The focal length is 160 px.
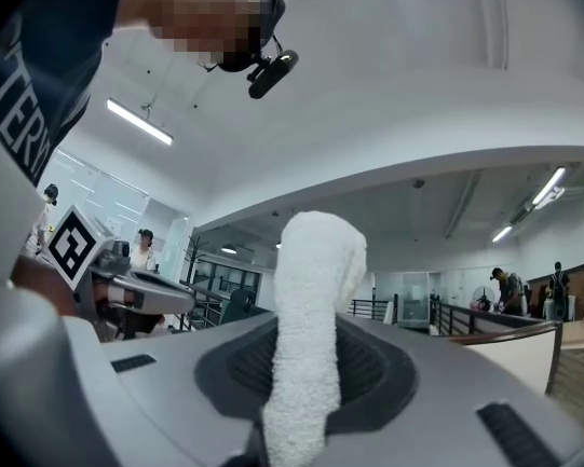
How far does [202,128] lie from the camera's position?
2611 mm

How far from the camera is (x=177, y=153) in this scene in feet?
9.116

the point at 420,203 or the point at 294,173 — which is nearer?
the point at 294,173

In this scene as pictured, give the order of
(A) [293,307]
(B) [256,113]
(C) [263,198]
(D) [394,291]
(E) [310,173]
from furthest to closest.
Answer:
1. (D) [394,291]
2. (B) [256,113]
3. (C) [263,198]
4. (E) [310,173]
5. (A) [293,307]

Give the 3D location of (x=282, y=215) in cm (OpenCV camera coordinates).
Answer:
(-24.1, -44.8, 397.4)

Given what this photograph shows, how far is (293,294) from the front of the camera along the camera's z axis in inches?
3.77

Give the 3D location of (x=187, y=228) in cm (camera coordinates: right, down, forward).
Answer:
(-214.9, -10.3, 310.4)

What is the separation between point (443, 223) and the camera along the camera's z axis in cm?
315.9

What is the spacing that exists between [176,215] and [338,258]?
4118mm

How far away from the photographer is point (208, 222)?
285.1cm

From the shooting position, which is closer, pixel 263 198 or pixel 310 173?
pixel 310 173

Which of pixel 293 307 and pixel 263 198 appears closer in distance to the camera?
pixel 293 307

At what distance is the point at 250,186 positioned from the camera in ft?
7.270

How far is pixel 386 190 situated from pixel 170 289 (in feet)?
11.227

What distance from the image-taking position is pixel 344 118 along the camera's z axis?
60.13 inches

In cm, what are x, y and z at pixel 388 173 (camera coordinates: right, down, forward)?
(73.3, -47.2, 107.8)

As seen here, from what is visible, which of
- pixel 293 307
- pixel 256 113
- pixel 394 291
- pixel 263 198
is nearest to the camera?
pixel 293 307

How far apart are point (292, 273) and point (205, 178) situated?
3.910 metres

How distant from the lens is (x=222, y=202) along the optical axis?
8.840ft

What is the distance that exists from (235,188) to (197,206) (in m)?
1.292

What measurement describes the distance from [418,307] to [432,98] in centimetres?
569.6

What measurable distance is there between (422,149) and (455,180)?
91.40 inches

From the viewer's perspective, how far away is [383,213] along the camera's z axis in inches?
135.15
